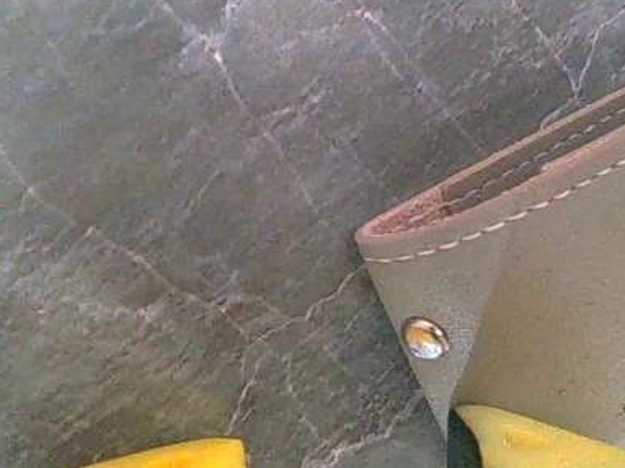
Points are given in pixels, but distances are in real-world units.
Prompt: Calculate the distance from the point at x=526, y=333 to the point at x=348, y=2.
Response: About 4.9 cm, straight-line.

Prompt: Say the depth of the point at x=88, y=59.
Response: It's roughly 7.6 cm from the lens.

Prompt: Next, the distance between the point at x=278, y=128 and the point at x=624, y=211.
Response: Somewhere around 4.6 cm.

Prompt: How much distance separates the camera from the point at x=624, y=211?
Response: Estimated at 8.0 cm.

